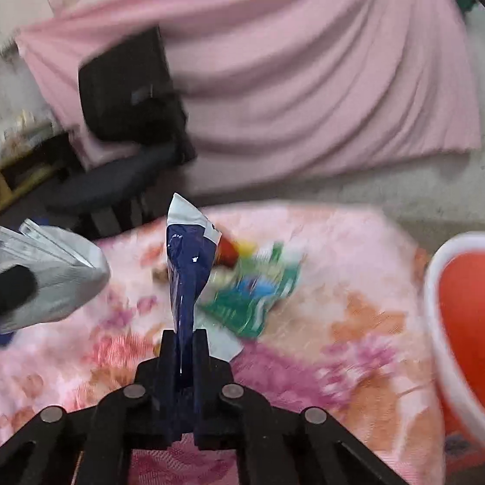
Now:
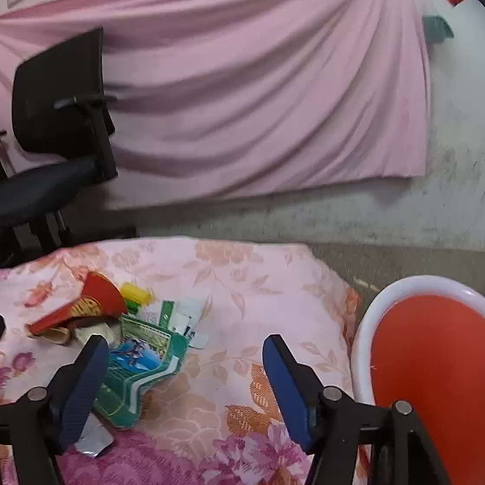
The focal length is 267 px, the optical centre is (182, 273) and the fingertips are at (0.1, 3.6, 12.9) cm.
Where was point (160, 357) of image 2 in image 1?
[277, 285]
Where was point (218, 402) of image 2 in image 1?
[322, 321]
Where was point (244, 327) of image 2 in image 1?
[336, 268]
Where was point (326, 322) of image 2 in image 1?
[400, 264]
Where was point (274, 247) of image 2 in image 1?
[354, 208]
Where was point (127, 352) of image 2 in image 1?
[247, 285]
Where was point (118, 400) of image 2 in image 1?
[244, 319]
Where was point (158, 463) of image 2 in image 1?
[280, 366]
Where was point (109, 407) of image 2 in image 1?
[237, 324]
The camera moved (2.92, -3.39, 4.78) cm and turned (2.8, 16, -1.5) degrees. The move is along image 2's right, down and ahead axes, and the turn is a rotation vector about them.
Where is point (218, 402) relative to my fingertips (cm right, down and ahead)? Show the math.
In image 1: (322, 321)
Lens distortion: too large to triangulate
Depth by eye: about 15.1 cm
Right of the camera: about 2.2 cm
Down from the camera: about 8.1 cm
Offset = (right, down, depth) - fingertips = (2.2, 8.1, 15.1) - (0.1, 3.6, 12.9) = (2.1, 4.5, 2.2) cm
Would closing now pinch that exact spot? no
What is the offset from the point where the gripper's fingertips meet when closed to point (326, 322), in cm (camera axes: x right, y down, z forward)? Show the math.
In image 1: (400, 264)
Lens distortion: too large to triangulate
Depth by eye: about 19.8 cm
Right of the camera: about 12.0 cm
Down from the camera: about 4.1 cm
Offset = (right, down, depth) - fingertips = (12.0, 4.1, 19.8) - (0.1, 3.6, 12.9) = (11.9, 0.5, 6.9) cm
Would closing now pinch that exact spot? no
